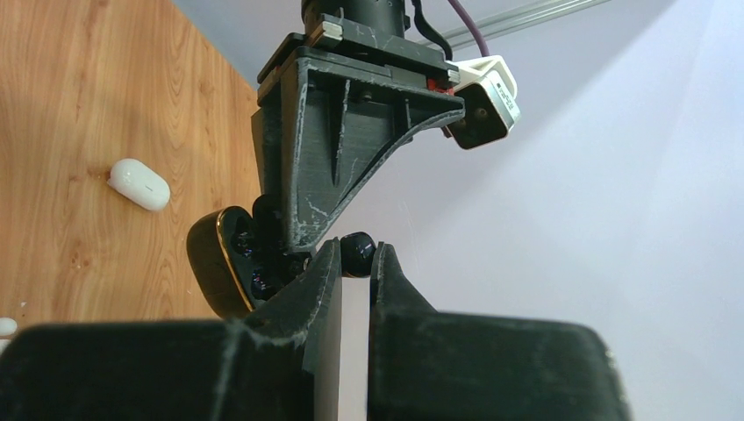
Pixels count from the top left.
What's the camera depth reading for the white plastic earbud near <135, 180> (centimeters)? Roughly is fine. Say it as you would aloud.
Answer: Thirty-eight centimetres
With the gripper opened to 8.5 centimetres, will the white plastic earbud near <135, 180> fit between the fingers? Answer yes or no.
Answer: Yes
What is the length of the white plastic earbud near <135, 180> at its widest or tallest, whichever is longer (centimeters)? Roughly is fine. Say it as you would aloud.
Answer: Six centimetres
